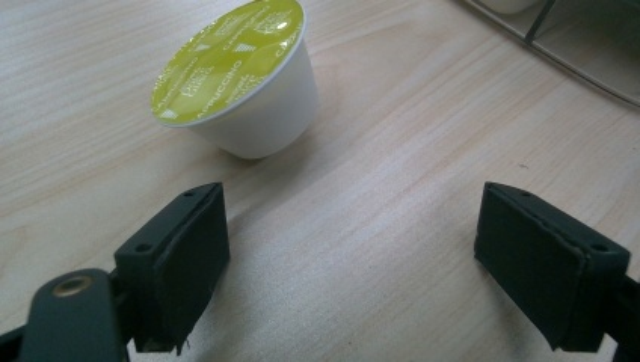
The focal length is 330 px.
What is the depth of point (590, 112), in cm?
13.0
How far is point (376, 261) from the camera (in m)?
0.101
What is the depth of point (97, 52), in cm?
14.6
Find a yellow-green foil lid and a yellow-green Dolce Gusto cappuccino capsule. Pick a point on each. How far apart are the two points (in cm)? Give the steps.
Yellow-green foil lid: pixel (230, 58), depth ≈ 9.2 cm
Yellow-green Dolce Gusto cappuccino capsule: pixel (234, 91), depth ≈ 8.4 cm
Difference in the image plane ≈ 1.2 cm
Depth difference = 9.2 - 8.4 = 0.8 cm
Distance = sqrt(difference in the image plane^2 + depth difference^2) = sqrt(1.2^2 + 0.8^2) = 1.4 cm
